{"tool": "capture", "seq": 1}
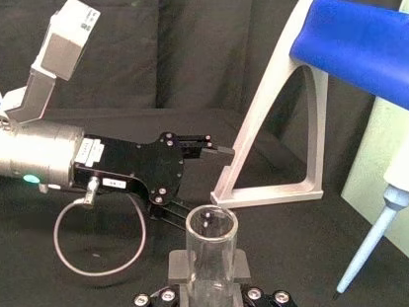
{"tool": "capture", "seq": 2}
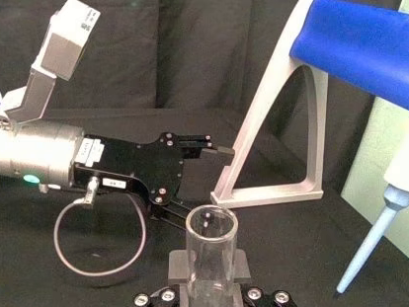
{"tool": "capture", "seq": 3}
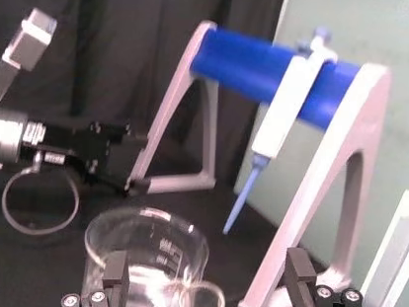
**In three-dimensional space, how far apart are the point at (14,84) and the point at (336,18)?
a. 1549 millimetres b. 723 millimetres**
b

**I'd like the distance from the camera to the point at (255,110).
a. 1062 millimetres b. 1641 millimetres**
a

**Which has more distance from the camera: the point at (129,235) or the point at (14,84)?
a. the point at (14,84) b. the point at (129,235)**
a

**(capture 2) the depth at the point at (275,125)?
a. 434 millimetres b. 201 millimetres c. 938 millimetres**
c

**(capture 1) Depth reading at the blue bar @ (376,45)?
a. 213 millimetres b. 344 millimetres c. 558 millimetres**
b

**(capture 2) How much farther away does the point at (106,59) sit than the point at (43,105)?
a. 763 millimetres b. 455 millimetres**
b

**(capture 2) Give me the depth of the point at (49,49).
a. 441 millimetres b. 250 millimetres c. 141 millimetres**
b

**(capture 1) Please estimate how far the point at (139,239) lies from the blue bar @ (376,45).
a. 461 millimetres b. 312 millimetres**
b

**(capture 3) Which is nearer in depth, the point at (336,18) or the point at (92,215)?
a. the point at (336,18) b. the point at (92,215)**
b

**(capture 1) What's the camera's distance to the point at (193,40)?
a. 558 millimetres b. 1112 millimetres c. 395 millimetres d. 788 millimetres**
d

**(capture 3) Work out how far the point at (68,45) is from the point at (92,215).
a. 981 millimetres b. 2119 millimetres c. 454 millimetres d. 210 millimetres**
c

